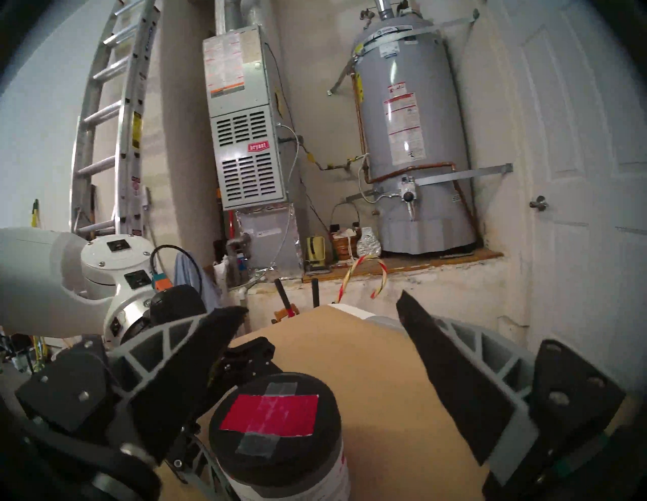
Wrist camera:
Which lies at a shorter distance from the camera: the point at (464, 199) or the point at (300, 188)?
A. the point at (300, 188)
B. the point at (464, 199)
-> B.
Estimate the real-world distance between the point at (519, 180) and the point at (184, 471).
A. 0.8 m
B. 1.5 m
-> B.
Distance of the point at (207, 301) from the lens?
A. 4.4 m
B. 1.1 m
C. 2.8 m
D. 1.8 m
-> B.
